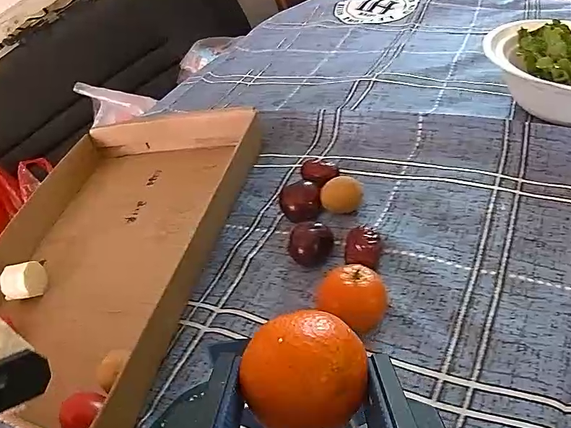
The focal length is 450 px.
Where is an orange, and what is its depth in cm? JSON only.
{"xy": [302, 365], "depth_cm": 10.3}
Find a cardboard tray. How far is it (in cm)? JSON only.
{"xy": [126, 219], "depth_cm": 35.4}
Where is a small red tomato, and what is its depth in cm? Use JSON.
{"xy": [81, 408], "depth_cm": 20.4}
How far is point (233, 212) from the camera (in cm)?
32.7
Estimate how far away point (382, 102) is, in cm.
38.7
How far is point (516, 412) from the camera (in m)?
0.17
